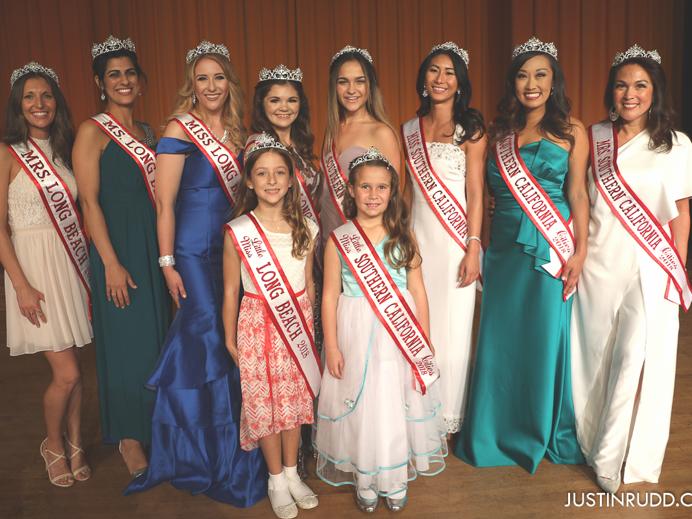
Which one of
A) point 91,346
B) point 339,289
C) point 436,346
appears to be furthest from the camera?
point 91,346

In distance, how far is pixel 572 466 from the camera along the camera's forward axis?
190 centimetres

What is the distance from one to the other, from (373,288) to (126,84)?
110cm

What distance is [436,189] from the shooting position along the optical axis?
1.91m

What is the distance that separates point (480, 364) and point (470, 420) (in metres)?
0.21

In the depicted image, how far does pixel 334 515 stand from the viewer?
168cm

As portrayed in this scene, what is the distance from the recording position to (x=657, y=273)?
1693 millimetres

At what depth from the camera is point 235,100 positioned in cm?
181

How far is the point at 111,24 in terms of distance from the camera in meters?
5.21

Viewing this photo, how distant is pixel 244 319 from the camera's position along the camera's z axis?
1.64 meters

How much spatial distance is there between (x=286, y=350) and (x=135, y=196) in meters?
0.76

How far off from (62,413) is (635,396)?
1.95 m

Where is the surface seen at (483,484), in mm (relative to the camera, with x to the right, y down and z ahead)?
(462, 755, 1815)

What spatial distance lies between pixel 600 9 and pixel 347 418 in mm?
5342

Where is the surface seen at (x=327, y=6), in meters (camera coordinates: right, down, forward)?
(-0.19, -2.54, 5.42)

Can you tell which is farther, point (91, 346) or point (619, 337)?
point (91, 346)

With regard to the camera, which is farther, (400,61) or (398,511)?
(400,61)

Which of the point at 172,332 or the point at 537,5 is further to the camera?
the point at 537,5

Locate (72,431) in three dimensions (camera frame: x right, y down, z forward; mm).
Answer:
(-989, 622, 1966)

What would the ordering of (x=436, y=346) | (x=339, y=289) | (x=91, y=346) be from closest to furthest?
(x=339, y=289)
(x=436, y=346)
(x=91, y=346)

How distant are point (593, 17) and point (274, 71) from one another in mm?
4778

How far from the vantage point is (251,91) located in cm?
553

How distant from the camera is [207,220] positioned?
1736 millimetres
